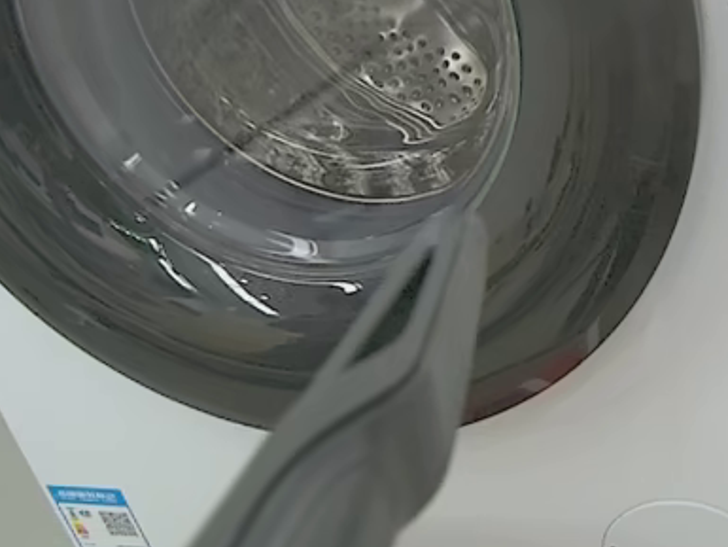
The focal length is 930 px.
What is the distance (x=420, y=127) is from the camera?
0.584 m

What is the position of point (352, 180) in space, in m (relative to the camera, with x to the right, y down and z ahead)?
(-0.007, -0.059, 0.620)

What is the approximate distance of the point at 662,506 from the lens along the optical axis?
610 mm

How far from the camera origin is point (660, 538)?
2.062ft

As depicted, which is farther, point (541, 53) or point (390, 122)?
point (390, 122)

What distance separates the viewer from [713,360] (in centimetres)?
53.4

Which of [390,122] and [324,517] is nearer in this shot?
[324,517]

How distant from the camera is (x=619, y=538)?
2.107 feet

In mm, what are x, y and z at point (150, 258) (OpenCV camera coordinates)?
(-126, -11, 642)

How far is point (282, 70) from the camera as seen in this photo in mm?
598

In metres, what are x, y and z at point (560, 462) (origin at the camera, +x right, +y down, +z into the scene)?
(0.126, 0.126, 0.621)

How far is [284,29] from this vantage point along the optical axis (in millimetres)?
581

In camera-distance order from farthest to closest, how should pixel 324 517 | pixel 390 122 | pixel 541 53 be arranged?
pixel 390 122 > pixel 541 53 > pixel 324 517

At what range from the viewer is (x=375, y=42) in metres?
0.562

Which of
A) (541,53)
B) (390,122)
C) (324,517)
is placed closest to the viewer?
(324,517)

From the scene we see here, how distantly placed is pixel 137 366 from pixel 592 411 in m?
0.291

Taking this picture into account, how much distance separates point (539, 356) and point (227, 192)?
24.6 cm

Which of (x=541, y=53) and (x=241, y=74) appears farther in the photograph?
(x=241, y=74)

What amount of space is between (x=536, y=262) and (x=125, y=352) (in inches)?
11.26

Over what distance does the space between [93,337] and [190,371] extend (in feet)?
0.212

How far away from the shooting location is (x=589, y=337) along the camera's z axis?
1.649 ft

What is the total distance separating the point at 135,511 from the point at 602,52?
1.803ft

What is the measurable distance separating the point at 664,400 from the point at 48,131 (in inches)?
15.99
